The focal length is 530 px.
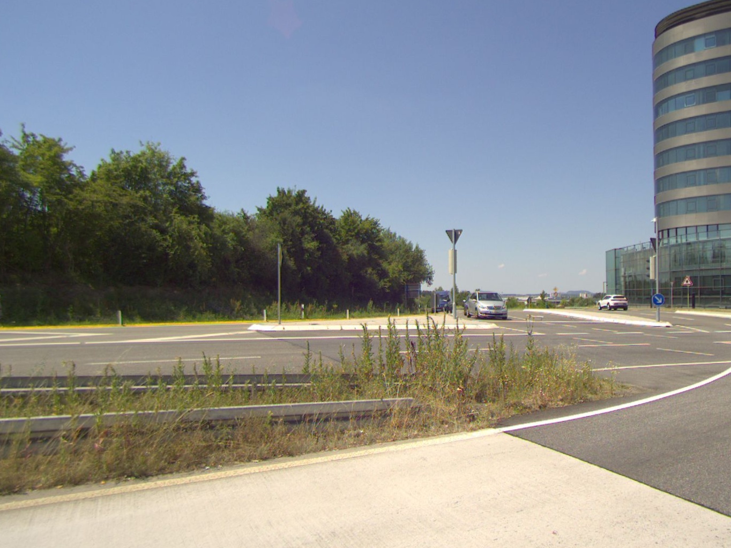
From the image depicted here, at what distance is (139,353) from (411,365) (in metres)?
6.40

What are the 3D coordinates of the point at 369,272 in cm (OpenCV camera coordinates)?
(60, -17, 6278)

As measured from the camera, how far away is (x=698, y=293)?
61699mm

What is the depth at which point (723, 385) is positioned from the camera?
26.4ft

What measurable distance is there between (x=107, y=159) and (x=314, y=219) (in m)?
18.5

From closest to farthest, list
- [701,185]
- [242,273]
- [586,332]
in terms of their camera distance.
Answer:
[586,332]
[242,273]
[701,185]

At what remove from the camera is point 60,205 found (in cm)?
2822

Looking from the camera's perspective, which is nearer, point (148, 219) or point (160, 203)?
point (148, 219)

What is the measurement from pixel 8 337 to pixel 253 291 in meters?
27.2

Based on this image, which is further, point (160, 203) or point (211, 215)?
point (211, 215)

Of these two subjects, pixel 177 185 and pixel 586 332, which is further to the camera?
pixel 177 185

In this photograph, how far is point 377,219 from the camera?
58.9 metres

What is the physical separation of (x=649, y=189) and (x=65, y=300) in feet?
241

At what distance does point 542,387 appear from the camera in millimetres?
7272

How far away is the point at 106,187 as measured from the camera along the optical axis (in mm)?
32432

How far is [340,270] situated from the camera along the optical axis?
2070 inches

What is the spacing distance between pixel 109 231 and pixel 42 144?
206 inches

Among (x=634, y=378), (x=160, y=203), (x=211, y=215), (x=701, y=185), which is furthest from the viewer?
(x=701, y=185)

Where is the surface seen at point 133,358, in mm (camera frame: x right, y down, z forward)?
(-4294, 1532, 10278)

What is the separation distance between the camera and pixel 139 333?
14697 mm

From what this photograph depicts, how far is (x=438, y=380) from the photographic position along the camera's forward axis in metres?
7.10

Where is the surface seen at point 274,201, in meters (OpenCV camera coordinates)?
(-8.05, -6.18, 48.35)

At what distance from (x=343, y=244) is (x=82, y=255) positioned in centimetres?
2771
